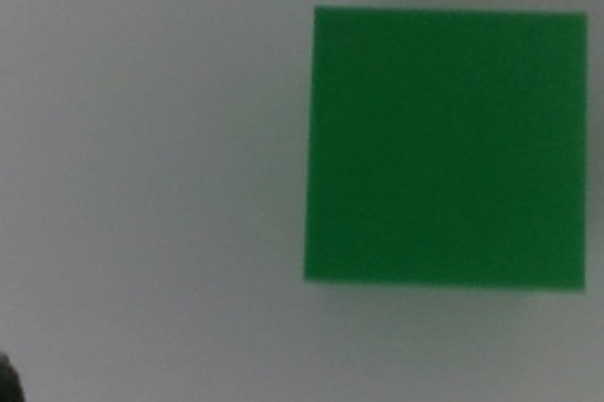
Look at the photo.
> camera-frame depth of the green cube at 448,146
about 0.187 m
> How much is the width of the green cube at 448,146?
about 0.049 m
